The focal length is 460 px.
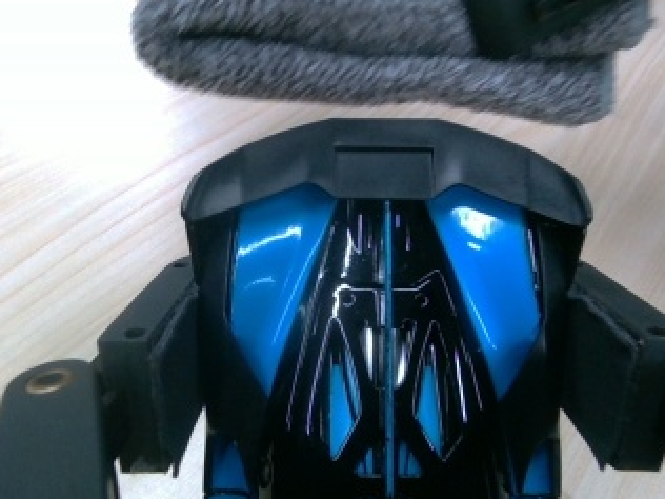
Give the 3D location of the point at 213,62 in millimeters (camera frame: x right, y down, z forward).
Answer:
(-34, -53, 129)

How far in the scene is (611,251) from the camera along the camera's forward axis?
0.717ft

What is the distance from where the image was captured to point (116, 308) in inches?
7.28

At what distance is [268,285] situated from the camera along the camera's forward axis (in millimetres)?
74

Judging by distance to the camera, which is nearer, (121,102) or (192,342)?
(192,342)

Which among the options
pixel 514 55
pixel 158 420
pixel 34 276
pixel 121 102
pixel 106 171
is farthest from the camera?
pixel 121 102

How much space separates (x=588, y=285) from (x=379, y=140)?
41 millimetres

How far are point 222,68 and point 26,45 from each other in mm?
218

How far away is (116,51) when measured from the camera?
272 millimetres

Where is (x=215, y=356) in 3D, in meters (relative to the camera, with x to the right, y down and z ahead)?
(-0.019, 0.017, 0.074)

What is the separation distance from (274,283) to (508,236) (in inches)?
1.50

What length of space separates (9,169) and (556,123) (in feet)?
0.788

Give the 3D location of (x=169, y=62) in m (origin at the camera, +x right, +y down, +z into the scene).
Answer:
(-0.046, -0.053, 0.129)

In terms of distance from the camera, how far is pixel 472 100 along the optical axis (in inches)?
5.62

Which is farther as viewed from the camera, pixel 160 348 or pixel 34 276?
pixel 34 276

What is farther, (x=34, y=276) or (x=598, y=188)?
(x=598, y=188)

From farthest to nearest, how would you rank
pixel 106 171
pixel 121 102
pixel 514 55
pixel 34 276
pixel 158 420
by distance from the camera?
1. pixel 121 102
2. pixel 106 171
3. pixel 34 276
4. pixel 514 55
5. pixel 158 420

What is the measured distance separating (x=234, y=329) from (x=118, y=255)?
14.8cm

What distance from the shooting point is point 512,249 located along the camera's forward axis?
7.3 cm

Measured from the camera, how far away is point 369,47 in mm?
135

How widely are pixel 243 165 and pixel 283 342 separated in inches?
1.14

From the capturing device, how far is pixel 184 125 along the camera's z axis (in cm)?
24.3

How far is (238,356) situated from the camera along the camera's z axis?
0.237ft
